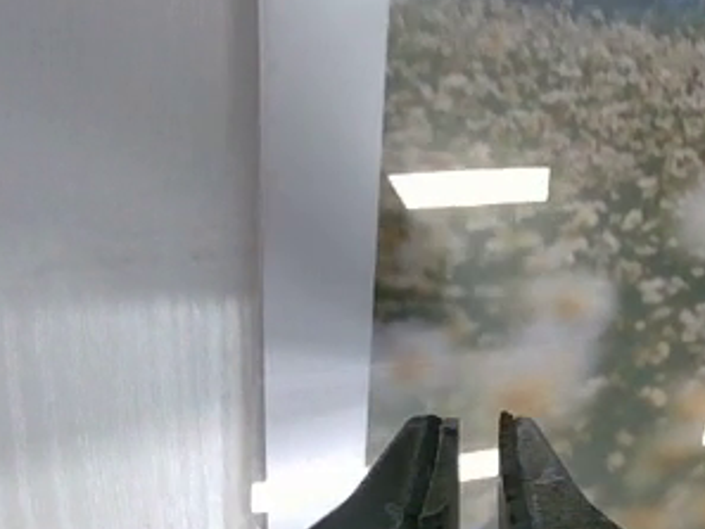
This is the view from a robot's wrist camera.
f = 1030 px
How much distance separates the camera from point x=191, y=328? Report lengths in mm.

160

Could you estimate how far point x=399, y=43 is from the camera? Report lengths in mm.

142

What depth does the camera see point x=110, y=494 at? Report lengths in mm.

175

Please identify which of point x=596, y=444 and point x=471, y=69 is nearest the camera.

point x=471, y=69

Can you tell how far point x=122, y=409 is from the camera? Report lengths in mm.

166

